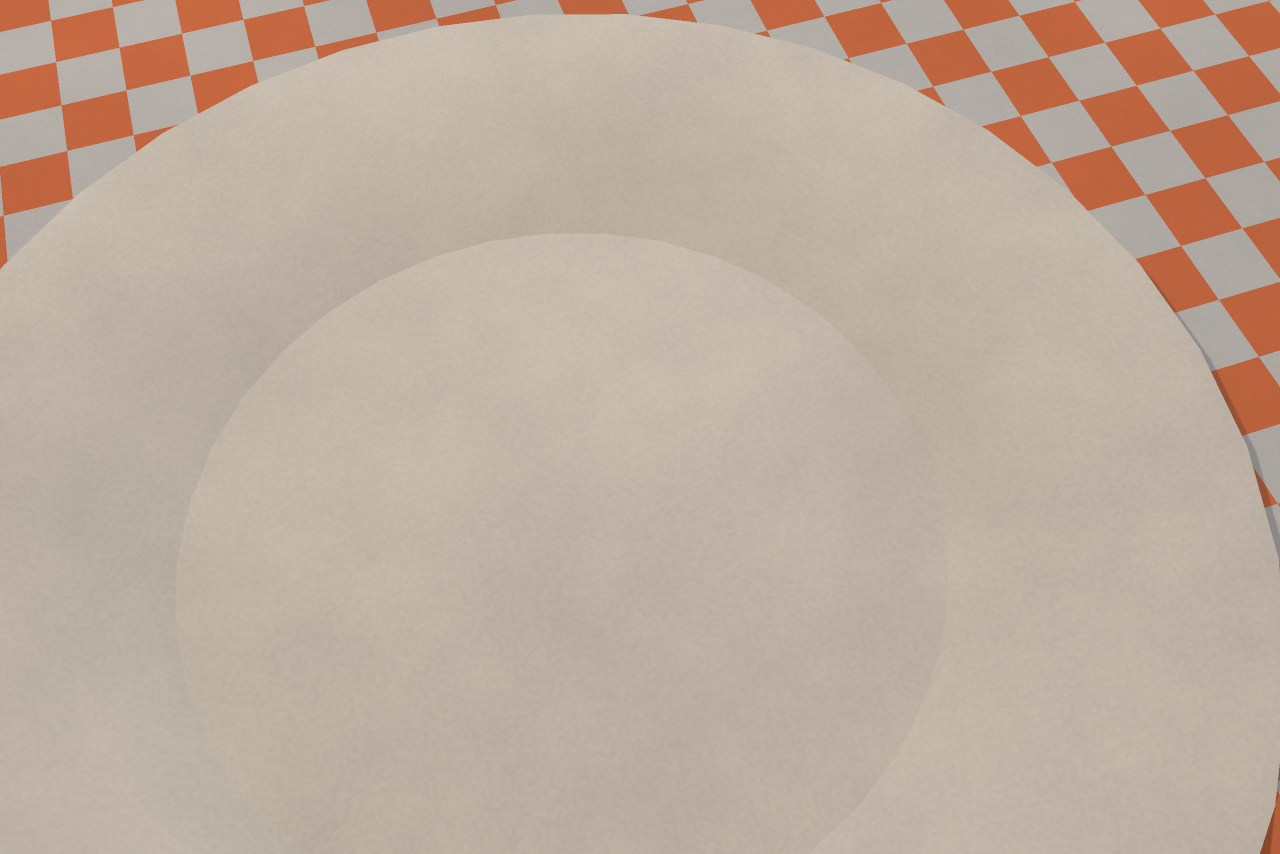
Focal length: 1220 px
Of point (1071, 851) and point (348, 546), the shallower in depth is point (1071, 851).
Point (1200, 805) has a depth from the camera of 163 mm.
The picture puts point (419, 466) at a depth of 201 mm.
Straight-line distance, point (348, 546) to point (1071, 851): 115 mm.
